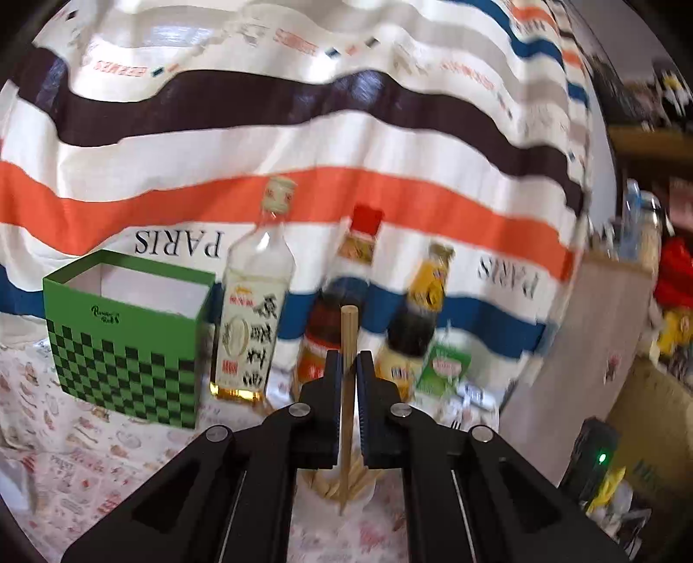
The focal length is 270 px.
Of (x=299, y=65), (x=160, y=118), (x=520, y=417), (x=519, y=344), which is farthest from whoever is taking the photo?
(x=520, y=417)

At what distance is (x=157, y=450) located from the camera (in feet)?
0.73

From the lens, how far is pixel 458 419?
0.39m

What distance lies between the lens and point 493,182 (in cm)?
33.6

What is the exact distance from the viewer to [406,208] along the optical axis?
0.31 metres

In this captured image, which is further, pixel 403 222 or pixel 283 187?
pixel 403 222

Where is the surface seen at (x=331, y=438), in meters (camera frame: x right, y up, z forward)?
(-0.004, -0.046, 0.072)

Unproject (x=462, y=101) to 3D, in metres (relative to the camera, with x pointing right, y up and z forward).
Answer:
(0.153, 0.244, 0.258)

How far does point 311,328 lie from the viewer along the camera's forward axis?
0.30 m

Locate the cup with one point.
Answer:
[338, 497]

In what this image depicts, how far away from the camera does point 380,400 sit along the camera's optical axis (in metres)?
0.09

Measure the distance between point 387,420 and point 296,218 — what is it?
239 millimetres

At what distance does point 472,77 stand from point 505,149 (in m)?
0.13

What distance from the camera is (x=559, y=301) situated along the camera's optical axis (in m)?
0.36

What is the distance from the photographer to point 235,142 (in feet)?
0.79

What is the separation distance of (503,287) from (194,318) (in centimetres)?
39.6

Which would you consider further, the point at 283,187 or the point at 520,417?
the point at 520,417

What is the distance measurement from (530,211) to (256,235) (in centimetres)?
37.0
